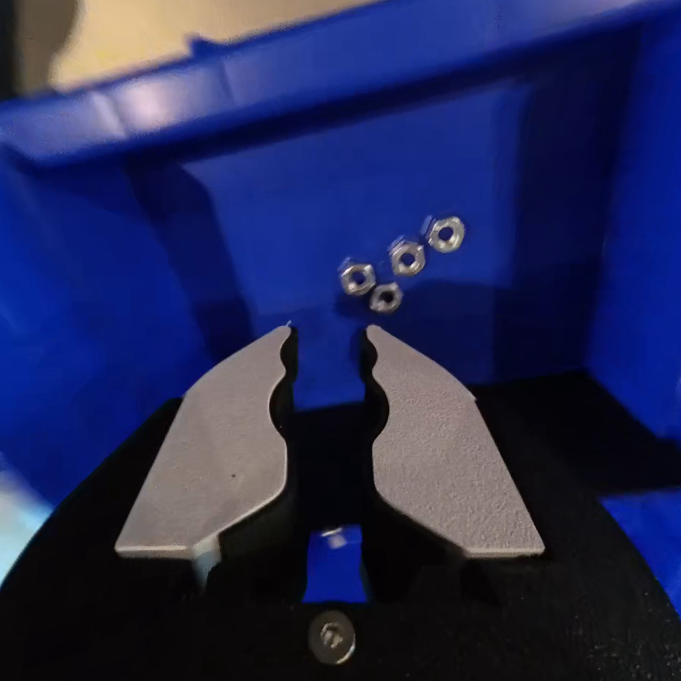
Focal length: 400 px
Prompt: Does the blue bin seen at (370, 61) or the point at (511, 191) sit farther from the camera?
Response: the point at (511, 191)

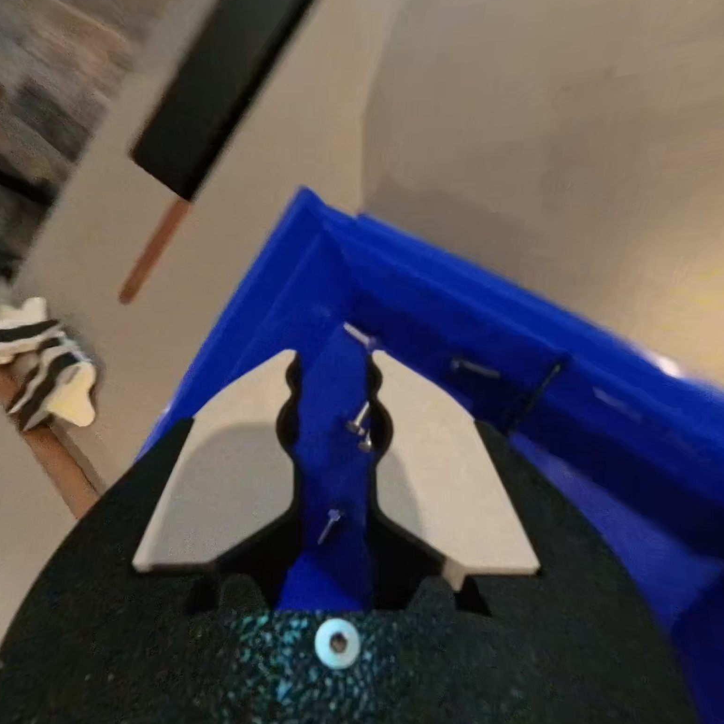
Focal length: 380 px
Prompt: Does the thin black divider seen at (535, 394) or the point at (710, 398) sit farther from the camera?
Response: the thin black divider seen at (535, 394)

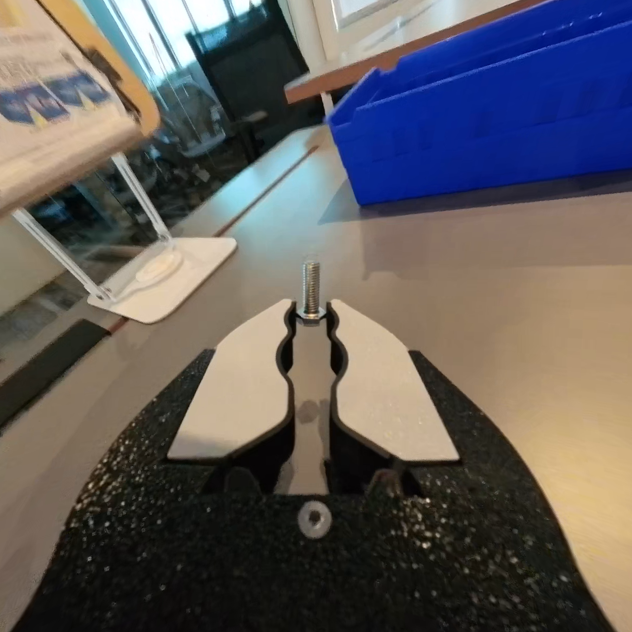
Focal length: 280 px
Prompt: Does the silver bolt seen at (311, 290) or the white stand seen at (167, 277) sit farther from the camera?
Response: the white stand

